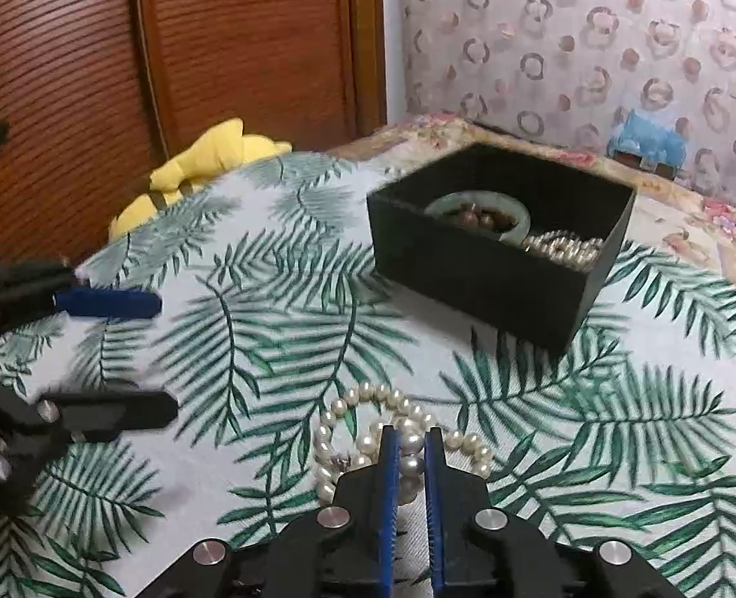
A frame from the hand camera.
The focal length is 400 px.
> Find how much deeper the surface at (580, 85) is than the surface at (392, 217) in this image.
roughly 1.345 m
> Find how much deeper the surface at (309, 335) is than the surface at (390, 504) in this image.
roughly 0.140 m
> Find how much deeper the surface at (220, 102) is than the surface at (103, 434) in this image.
roughly 0.828 m
